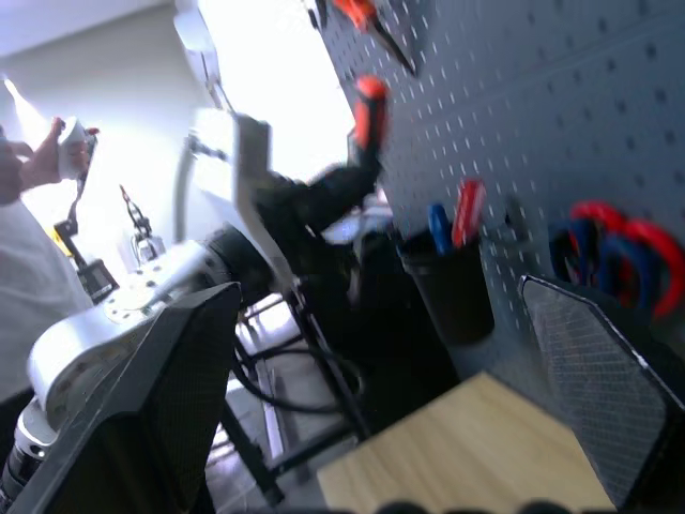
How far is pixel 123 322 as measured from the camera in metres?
0.22

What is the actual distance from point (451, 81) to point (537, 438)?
0.40 metres

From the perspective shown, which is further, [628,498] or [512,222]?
[512,222]

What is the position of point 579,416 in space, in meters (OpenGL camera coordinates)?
(0.047, -0.031, -0.082)

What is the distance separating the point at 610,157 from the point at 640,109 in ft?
0.12

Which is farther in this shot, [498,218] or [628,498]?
[498,218]

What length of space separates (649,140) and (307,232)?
207 millimetres

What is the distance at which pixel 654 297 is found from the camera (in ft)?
0.89

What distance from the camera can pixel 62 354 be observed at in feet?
0.72

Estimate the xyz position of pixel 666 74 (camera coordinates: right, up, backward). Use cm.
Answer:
(17.1, 9.6, -21.6)

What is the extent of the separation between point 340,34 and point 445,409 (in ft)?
1.74

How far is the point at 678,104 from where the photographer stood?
217 millimetres

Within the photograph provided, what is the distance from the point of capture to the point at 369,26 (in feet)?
1.38

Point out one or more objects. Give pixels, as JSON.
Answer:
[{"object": "person", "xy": [29, 218]}]

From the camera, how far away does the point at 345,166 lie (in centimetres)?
29.3

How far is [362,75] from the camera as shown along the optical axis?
548 mm

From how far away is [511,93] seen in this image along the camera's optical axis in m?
0.32

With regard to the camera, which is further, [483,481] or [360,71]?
[360,71]
